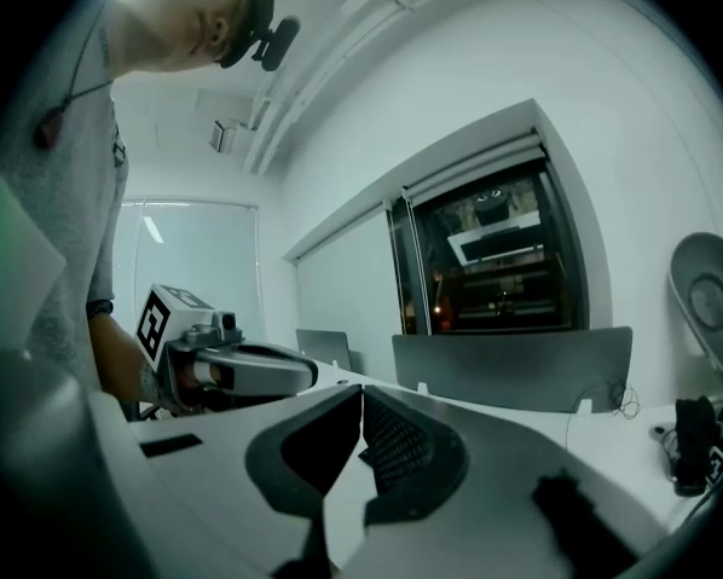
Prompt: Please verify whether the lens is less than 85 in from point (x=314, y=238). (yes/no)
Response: Yes.

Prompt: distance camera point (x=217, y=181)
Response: 1495 mm.

